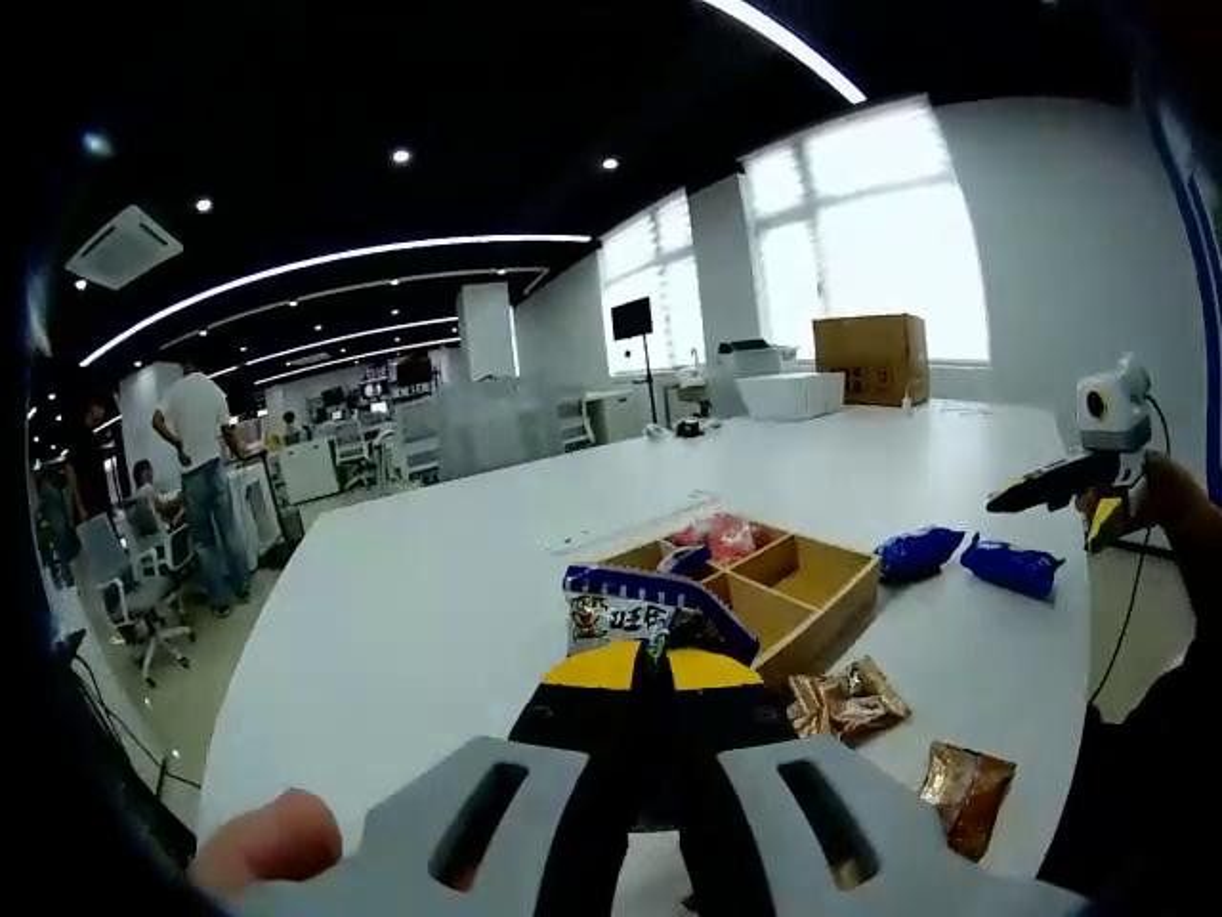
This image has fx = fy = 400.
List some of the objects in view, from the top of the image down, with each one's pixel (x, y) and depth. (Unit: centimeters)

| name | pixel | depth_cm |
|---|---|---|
| black monitor on stand | [629, 319] | 380.6 |
| cardboard box | [883, 358] | 145.4 |
| white box | [762, 362] | 245.7 |
| white box | [781, 396] | 134.1 |
| office chair | [575, 428] | 341.7 |
| office chair | [352, 449] | 421.2 |
| office chair | [415, 453] | 264.1 |
| office chair | [386, 472] | 271.2 |
| red snack packet | [695, 533] | 39.9 |
| red snack packet | [730, 537] | 39.2 |
| cardboard box | [804, 600] | 33.2 |
| brown snack packet | [856, 702] | 19.7 |

